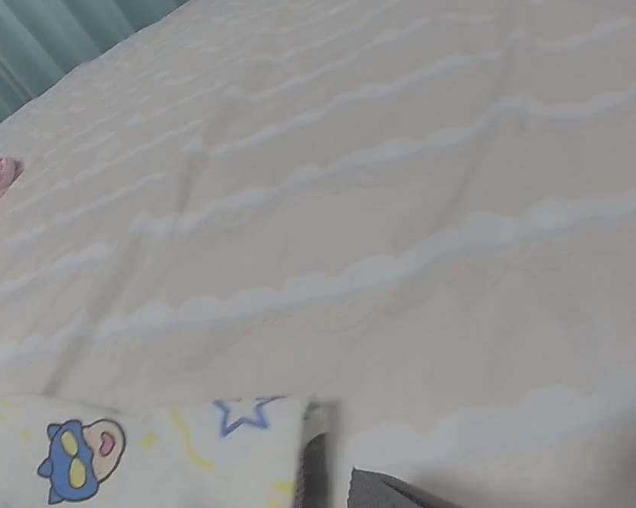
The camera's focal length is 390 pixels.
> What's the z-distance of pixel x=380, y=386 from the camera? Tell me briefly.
146 mm from the camera.
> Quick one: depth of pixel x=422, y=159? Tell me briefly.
Its depth is about 220 mm.
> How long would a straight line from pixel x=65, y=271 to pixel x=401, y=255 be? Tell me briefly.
240 mm
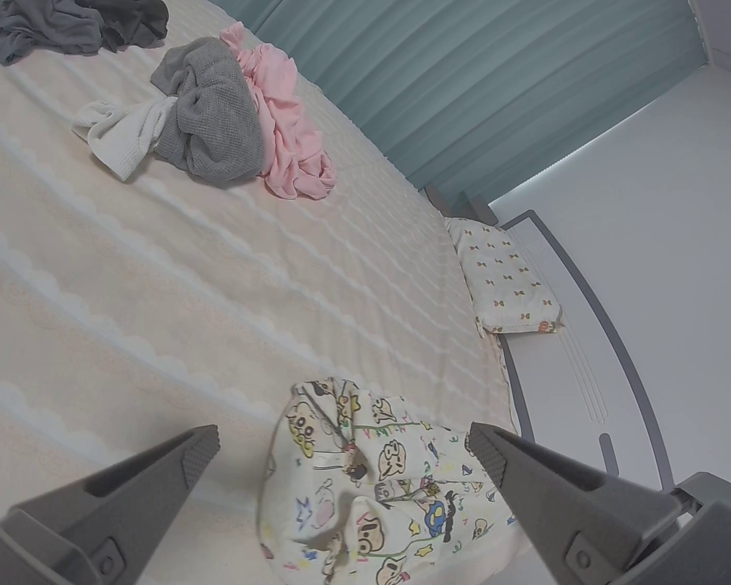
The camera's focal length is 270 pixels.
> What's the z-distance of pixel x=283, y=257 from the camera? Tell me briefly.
324 mm from the camera.
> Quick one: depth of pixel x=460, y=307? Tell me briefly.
Its depth is about 838 mm.
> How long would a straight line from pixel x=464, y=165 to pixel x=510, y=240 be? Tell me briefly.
572 mm
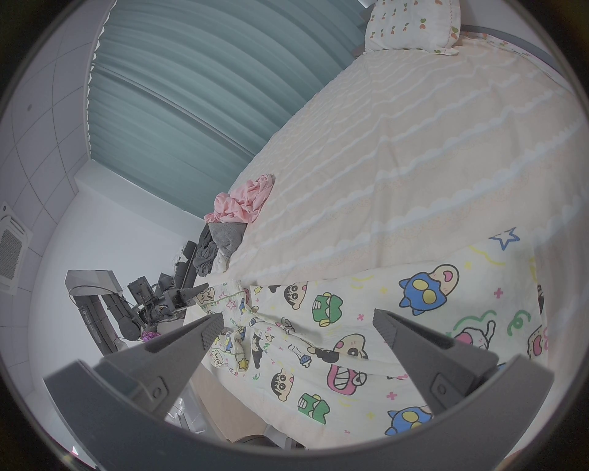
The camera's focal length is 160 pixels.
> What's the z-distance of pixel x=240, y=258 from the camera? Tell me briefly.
501 mm from the camera.
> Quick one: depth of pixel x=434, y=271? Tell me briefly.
Its depth is about 113 mm.
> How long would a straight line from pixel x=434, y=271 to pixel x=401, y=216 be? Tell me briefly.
79 mm
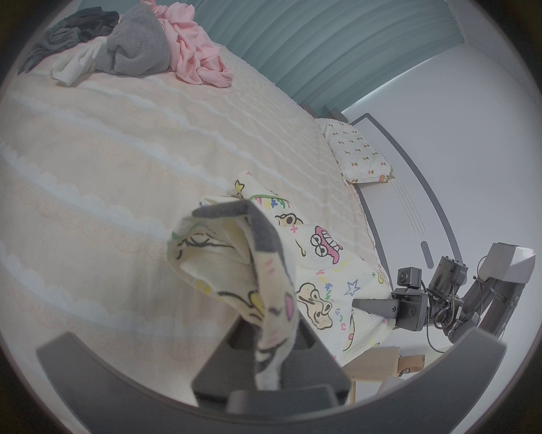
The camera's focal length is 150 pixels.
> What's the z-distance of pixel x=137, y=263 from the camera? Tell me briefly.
86 mm from the camera.
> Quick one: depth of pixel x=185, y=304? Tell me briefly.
Its depth is about 98 mm.
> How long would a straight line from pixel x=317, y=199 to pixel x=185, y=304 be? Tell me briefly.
338 mm
